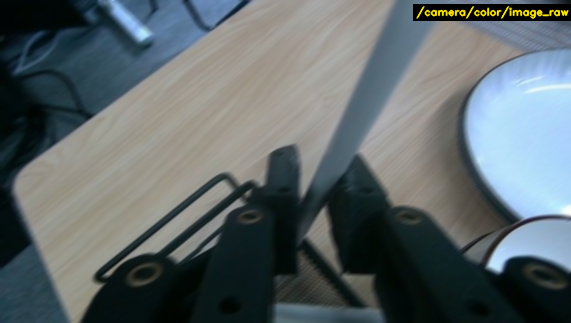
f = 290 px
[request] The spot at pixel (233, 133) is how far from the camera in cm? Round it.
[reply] 31 centimetres
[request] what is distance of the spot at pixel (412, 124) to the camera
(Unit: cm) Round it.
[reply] 28 centimetres
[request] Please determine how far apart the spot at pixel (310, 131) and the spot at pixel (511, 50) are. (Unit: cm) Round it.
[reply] 23 centimetres
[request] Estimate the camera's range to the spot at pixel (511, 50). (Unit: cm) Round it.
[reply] 30 centimetres
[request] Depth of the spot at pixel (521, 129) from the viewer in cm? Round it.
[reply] 25 centimetres
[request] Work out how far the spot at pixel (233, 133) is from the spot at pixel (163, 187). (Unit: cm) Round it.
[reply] 9 centimetres
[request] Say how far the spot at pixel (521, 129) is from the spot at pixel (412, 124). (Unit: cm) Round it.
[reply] 9 centimetres
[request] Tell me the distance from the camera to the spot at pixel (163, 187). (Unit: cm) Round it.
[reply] 29 centimetres
